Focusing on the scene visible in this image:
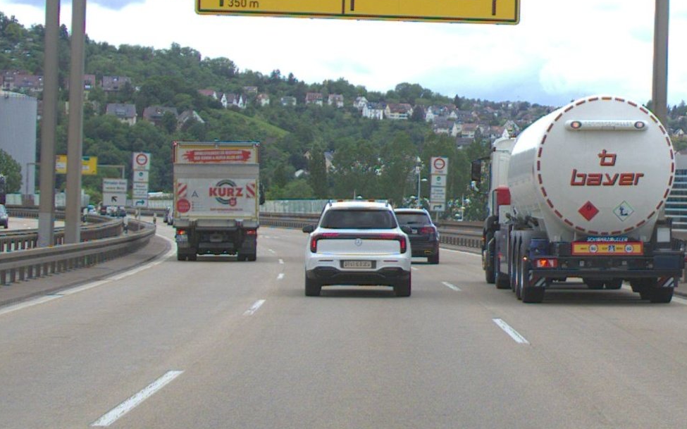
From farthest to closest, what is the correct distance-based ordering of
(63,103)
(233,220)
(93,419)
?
1. (233,220)
2. (63,103)
3. (93,419)

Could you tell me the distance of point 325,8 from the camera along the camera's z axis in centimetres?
5970

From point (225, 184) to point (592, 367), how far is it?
47.5 metres

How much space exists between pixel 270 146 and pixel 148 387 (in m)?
50.2

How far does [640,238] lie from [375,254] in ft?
17.4

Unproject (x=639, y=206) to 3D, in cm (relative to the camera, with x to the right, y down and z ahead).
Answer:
(466, -14, 3791)

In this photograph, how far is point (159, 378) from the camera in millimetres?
21728

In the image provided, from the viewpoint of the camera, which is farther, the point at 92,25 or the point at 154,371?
the point at 92,25

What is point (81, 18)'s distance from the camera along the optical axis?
59971mm

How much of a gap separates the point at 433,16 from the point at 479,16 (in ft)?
3.73

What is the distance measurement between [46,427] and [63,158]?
4309 cm

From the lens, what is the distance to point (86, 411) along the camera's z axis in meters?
18.4

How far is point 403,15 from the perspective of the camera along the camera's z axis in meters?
59.7

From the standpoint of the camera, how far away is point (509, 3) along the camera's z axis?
59737 mm

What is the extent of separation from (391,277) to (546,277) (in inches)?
113

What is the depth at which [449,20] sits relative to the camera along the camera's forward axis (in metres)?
59.9

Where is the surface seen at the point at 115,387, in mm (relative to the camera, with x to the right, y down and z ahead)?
(-1954, 1477, 20849)

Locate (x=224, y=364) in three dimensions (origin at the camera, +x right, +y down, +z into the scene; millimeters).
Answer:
(-1176, 1474, 23914)

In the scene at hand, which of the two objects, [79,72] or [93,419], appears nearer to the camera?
[93,419]

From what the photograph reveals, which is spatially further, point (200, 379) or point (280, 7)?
point (280, 7)

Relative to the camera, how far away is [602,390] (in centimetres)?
2078

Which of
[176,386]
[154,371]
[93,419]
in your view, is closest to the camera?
[93,419]

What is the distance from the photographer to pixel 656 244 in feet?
124
